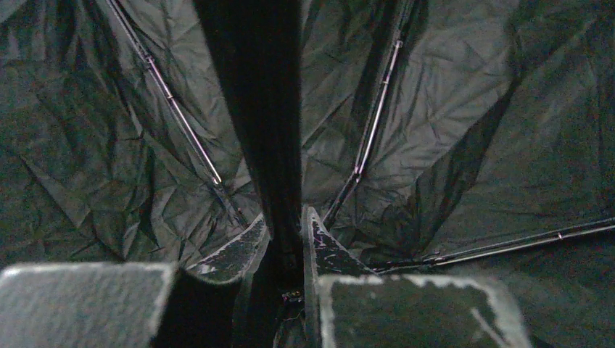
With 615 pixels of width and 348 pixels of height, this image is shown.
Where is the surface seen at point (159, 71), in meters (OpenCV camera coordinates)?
(-0.163, -0.116, 0.344)

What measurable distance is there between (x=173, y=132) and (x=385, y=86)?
0.230 metres

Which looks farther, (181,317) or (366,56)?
(366,56)

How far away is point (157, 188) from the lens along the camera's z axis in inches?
13.18

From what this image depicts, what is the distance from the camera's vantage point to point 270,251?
9.0 centimetres

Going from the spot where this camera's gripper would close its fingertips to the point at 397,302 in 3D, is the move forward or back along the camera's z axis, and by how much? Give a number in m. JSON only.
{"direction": "back", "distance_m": 0.117}

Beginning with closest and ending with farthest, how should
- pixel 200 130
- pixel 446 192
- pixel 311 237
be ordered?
pixel 311 237 → pixel 446 192 → pixel 200 130

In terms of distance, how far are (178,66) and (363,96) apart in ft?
0.668

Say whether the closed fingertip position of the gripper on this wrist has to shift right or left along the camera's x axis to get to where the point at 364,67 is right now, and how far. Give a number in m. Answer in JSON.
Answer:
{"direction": "right", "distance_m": 0.062}

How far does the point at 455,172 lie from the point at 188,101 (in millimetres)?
281

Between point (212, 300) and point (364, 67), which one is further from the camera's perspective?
point (364, 67)

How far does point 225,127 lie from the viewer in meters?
0.338

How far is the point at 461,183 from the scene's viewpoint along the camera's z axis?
27.6 centimetres

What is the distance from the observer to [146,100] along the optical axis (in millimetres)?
348

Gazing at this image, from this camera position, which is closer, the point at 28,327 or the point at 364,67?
the point at 28,327

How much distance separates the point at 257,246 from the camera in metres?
0.092

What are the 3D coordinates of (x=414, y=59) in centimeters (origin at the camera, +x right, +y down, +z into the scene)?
(10.4, -11.2, 30.0)

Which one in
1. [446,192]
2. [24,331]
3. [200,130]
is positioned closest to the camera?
[24,331]

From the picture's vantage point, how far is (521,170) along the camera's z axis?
0.873 feet

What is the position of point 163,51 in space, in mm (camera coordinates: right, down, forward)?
(-158, -137, 342)

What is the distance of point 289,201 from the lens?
71 millimetres

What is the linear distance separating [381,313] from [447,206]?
27.0 centimetres

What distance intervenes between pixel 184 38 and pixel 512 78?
327 millimetres

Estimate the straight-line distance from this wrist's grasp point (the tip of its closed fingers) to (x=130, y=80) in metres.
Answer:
0.305

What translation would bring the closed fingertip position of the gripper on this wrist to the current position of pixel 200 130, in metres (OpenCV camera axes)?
(-0.109, -0.067, 0.191)

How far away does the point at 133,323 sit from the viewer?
3.0 cm
